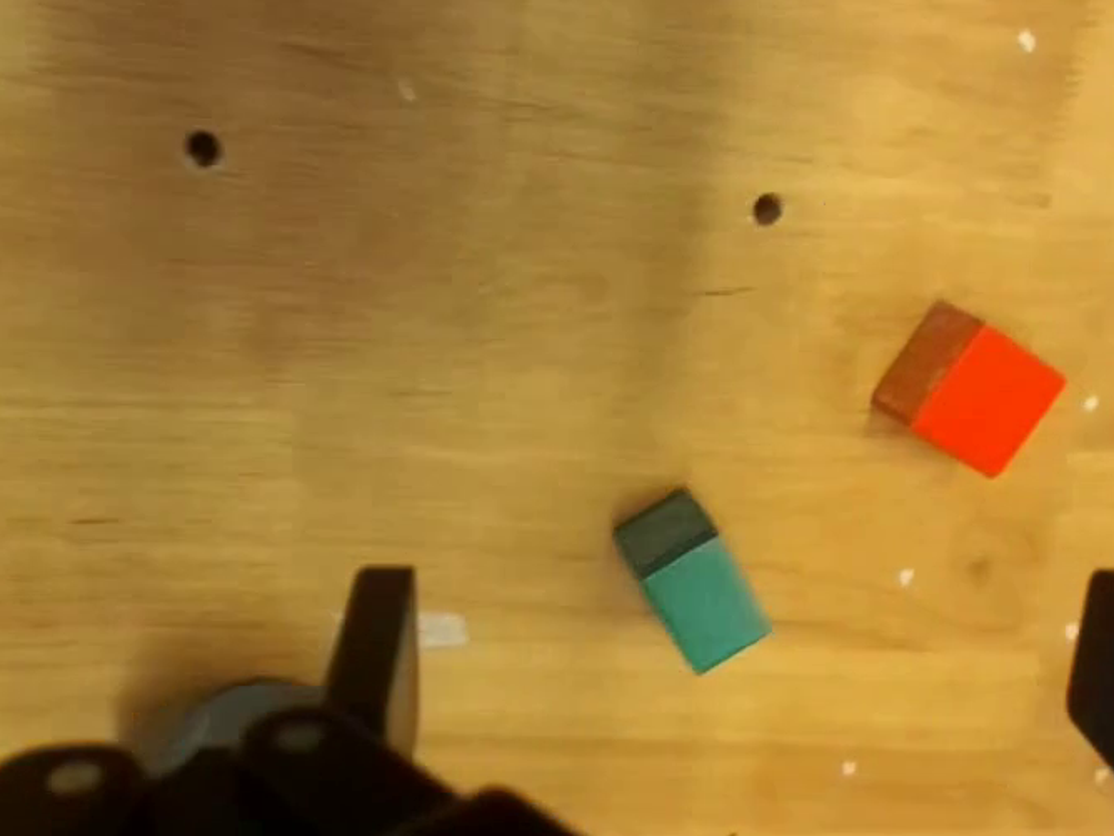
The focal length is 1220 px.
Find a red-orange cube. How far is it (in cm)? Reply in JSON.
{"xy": [966, 389], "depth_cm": 36.7}
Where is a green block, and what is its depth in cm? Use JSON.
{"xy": [669, 539], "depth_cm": 37.3}
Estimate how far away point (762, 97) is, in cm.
34.5
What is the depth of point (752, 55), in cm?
34.0
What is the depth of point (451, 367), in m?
0.360
